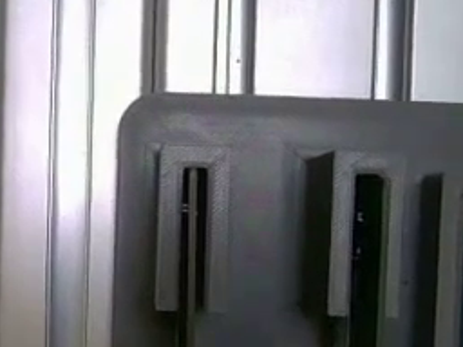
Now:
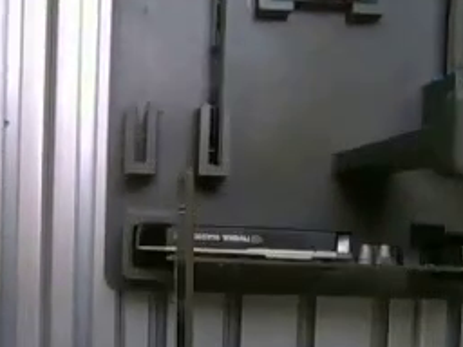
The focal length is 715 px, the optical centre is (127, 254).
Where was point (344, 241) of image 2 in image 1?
out of view
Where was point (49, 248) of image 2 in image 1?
out of view
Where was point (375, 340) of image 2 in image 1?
out of view
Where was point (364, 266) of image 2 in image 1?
out of view
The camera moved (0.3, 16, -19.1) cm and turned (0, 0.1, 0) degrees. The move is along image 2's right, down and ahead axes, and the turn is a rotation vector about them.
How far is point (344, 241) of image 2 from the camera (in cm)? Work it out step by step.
Match in image 1: out of view, so can't triangulate
Depth ≈ 29.7 cm
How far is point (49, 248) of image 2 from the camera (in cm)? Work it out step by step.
Match in image 1: out of view, so can't triangulate
Depth ≈ 37.5 cm
